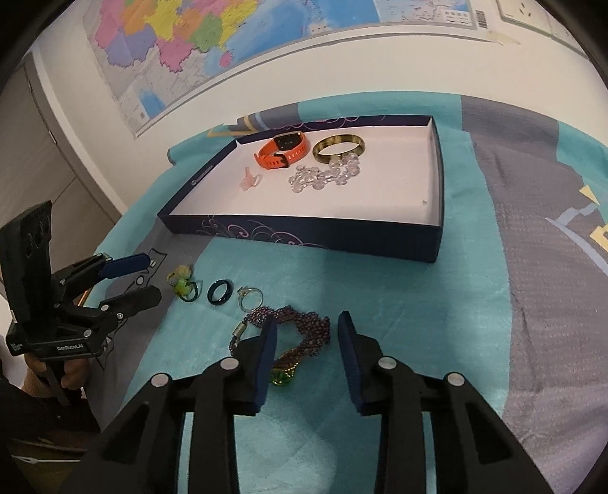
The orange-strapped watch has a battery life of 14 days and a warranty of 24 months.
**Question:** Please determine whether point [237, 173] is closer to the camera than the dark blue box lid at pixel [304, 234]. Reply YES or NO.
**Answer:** NO.

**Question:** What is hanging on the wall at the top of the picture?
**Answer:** It is a colourful map.

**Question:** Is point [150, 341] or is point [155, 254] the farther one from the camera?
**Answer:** Point [155, 254].

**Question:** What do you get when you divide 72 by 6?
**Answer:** Dividing 72 by 6 gives 12.

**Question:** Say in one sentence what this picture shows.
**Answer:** A robotic gripper is held over a patterned cloth with jewellery on it, next to a shallow open box holding more accessories.

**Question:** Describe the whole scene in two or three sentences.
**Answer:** A teal and grey cloth covers a surface where rings and a beaded piece of jewellery lie in front of a shallow, dark-edged box with a white inside. The box holds an orange-strapped watch, a gold-coloured bangle and some clear beads. Black gripper jaws reach in from the bottom, another gripper is held by a hand at the left, and a map hangs on the wall behind.

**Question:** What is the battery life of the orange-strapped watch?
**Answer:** The battery life of the orange-strapped watch is 14 days.

